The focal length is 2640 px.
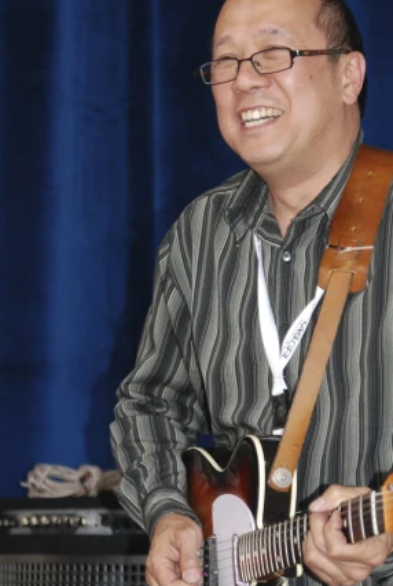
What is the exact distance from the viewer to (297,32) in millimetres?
4416

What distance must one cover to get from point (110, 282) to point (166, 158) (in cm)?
41

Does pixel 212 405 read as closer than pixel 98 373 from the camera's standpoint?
Yes

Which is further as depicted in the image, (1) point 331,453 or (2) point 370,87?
(2) point 370,87

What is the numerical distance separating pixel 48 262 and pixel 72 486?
148cm

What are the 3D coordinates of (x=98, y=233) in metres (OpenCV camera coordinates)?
(-0.28, -0.17, 7.64)

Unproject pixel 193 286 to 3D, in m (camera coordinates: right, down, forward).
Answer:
(-0.01, -0.01, 4.58)

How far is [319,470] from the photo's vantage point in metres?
3.95

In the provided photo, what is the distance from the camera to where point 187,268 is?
4622 mm

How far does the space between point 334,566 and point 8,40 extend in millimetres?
4722

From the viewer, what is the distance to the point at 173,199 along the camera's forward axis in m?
7.48

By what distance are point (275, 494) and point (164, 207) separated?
360cm

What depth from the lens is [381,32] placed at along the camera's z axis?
7083 mm

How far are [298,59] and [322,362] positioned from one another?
65cm

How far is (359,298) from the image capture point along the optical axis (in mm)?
4008

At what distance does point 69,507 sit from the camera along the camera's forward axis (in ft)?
19.4

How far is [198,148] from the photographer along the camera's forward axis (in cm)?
748

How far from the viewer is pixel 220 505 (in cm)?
418

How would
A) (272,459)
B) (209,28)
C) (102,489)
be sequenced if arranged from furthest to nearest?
(209,28)
(102,489)
(272,459)

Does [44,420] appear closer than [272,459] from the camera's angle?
No

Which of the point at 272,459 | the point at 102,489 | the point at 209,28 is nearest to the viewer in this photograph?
the point at 272,459

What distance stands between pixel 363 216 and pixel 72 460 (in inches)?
141

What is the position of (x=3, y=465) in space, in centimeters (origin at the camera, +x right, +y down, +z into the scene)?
(-56, 50, 767)
